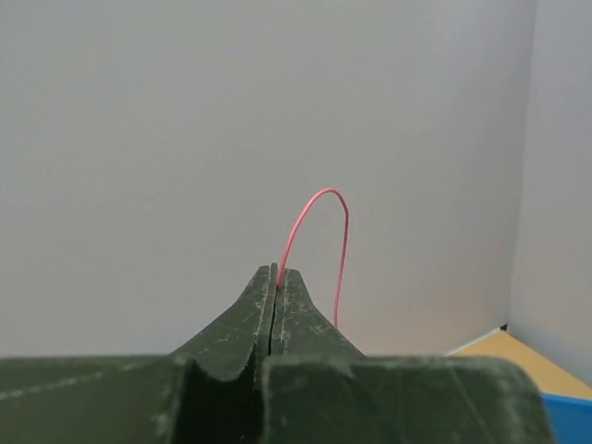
Which is closer: pixel (453, 331), pixel (211, 60)? -> pixel (211, 60)
What distance separates pixel (67, 200) from the camera, in mm? -> 561 mm
Pixel (81, 27) closer than pixel (348, 249)? Write 1 for yes and 0 for no. -> 1
What's the straight distance from pixel (67, 200) over to pixel (160, 317), in mm? -> 225 mm
Pixel (453, 331) is how far from pixel (9, 442), in mm? -> 1056 mm
What's the range from the camera to pixel (9, 442), in mm? -> 30 mm
From pixel (81, 27), how far is pixel (211, 60), in mm? -> 154 mm
